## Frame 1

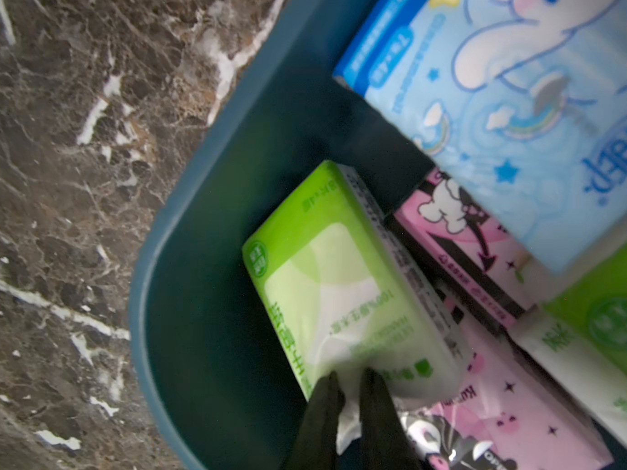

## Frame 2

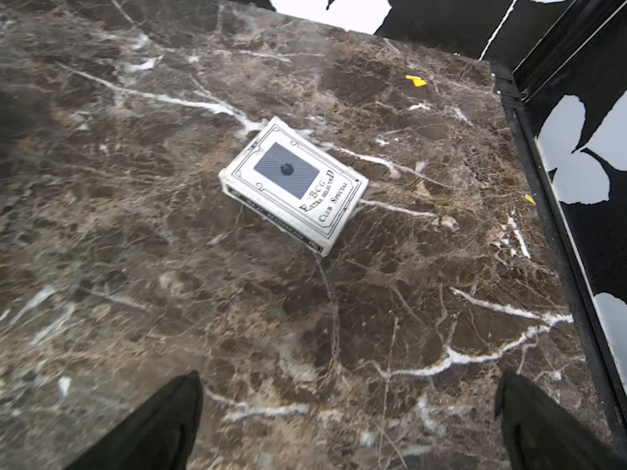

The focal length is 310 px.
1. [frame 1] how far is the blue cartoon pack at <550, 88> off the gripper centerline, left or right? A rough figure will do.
4 cm to the right, approximately.
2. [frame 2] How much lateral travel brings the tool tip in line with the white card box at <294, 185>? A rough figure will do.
Looks like 4 cm to the left.
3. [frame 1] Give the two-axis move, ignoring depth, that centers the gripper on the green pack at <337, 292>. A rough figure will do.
0 cm to the left and 3 cm up, roughly.
